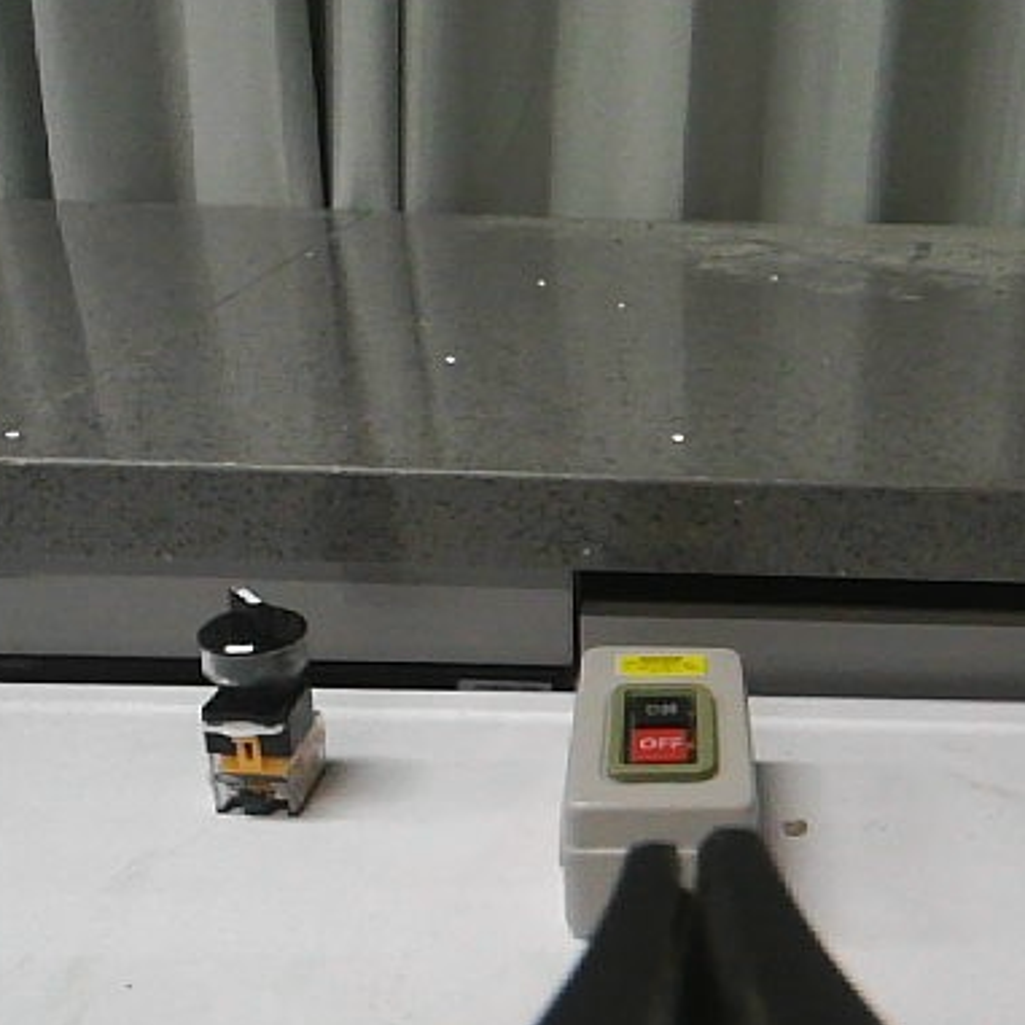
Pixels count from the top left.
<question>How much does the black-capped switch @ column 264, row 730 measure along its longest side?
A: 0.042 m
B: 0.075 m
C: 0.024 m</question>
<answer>B: 0.075 m</answer>
